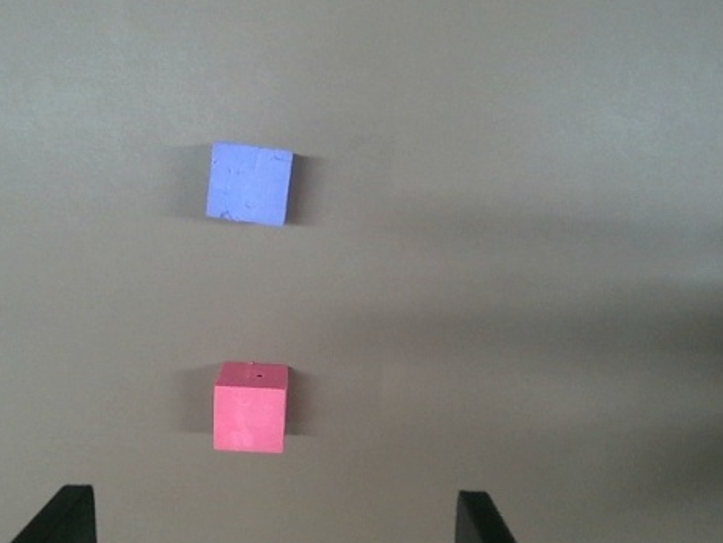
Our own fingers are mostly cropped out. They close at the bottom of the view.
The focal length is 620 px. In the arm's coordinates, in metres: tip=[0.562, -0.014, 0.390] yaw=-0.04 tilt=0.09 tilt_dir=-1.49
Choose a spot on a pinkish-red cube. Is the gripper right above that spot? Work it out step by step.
Pinkish-red cube: at (250, 409)
Spot straight below the gripper: (299, 285)
Error right in the picture ≈ -0.042 m
Error up in the picture ≈ -0.097 m
Picture right, in the arm's axes = (cos(yaw), sin(yaw)) = (cos(-0.04), sin(-0.04)) = (0.999, -0.040)
Picture up, in the arm's axes = (-sin(yaw), cos(yaw)) = (0.040, 0.999)
Move = error right · picture right + error up · picture up = -0.042 · (0.999, -0.040) + (-0.097) · (0.040, 0.999) = (-0.046, -0.095) m
Target = tip + move = (0.562, -0.014) + (-0.046, -0.095) = (0.516, -0.109) m
Distance to move = √((-0.046)² + (-0.095)²) = 0.106 m
Lined up (within 0.02 m)? 0.106 ≥ 0.02, so no
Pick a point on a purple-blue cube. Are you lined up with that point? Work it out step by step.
Purple-blue cube: at (250, 184)
Spot straight below the gripper: (299, 285)
Error right in the picture ≈ -0.035 m
Error up in the picture ≈ 0.091 m
Picture right, in the arm's axes = (cos(yaw), sin(yaw)) = (cos(-0.04), sin(-0.04)) = (0.999, -0.040)
Picture up, in the arm's axes = (-sin(yaw), cos(yaw)) = (0.040, 0.999)
Move = error right · picture right + error up · picture up = -0.035 · (0.999, -0.040) + 0.091 · (0.040, 0.999) = (-0.031, 0.092) m
Target = tip + move = (0.562, -0.014) + (-0.031, 0.092) = (0.531, 0.078) m
Distance to move = √((-0.031)² + 0.092²) = 0.097 m
Lined up (within 0.02 m)? 0.097 ≥ 0.02, so no
